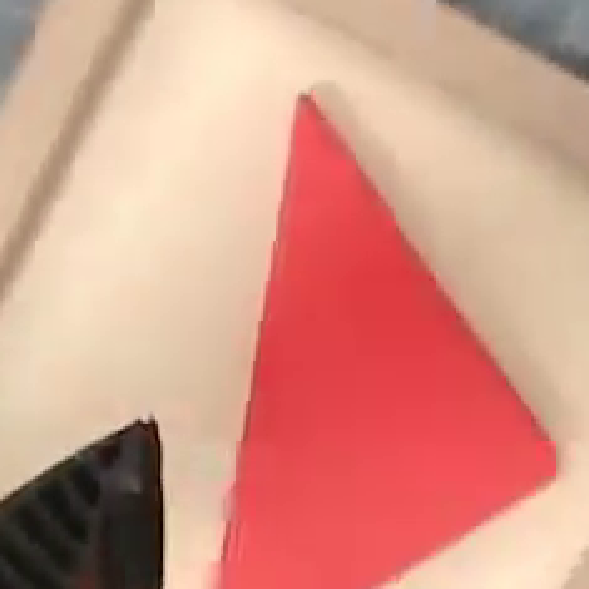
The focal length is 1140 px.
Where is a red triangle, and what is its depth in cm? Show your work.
Position in the image: (389, 442)
Endpoints: (249, 396), (553, 449)
Size in pixels = sqrt((553 - 249)^2 + (449 - 396)^2) = 309 px
Physical size ≈ 4.8 cm
Depth = focal length * physical size / size in pixels = 1140 * 4.8 / 309 = 17.7 cm
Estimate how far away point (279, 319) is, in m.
0.179
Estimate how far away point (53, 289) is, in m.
0.187
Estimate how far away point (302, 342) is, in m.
0.179
